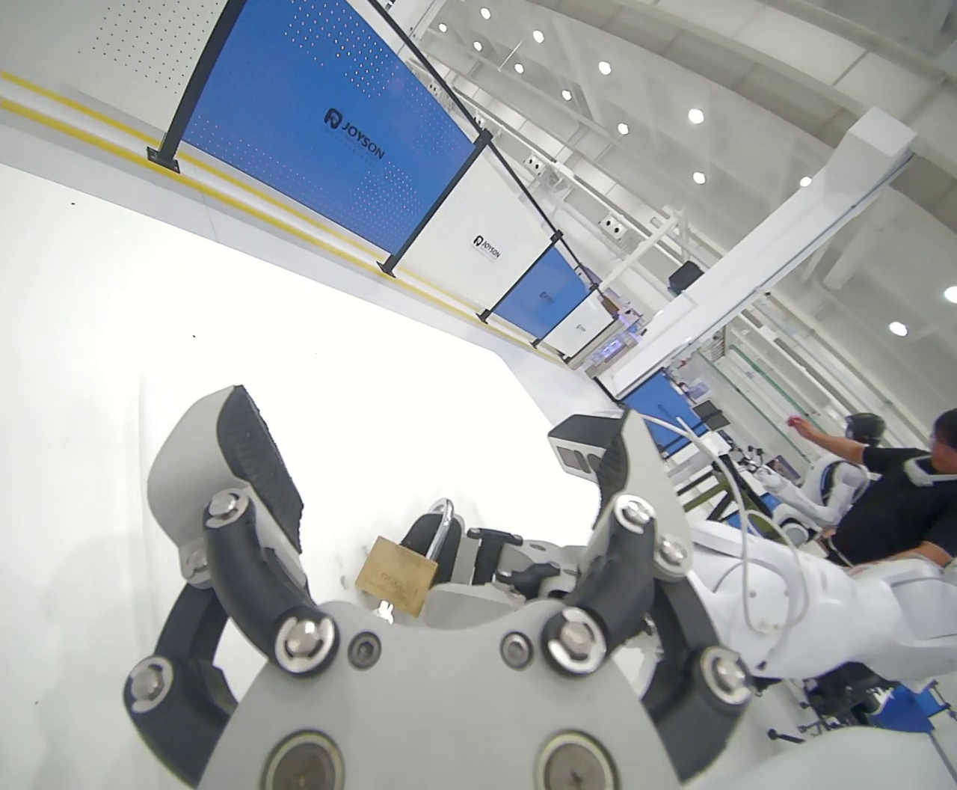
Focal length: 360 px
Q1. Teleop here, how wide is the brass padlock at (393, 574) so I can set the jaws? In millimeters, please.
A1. 42

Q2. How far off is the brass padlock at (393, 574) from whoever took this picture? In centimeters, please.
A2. 20.7

